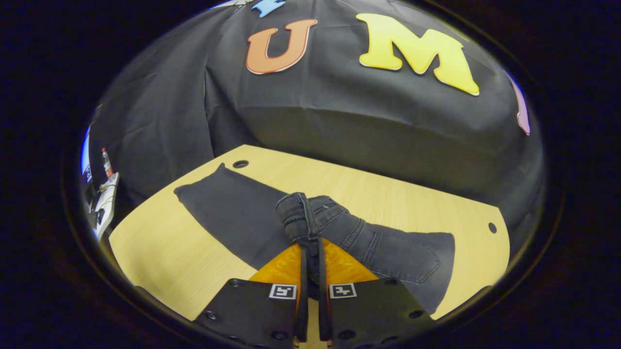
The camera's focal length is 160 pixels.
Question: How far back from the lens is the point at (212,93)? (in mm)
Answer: 527

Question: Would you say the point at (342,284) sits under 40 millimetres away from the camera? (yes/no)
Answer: no

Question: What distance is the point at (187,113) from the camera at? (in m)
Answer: 0.518

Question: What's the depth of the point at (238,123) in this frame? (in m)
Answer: 0.584

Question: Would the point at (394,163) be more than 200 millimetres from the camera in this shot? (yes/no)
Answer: yes

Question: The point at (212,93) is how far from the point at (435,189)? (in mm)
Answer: 1002

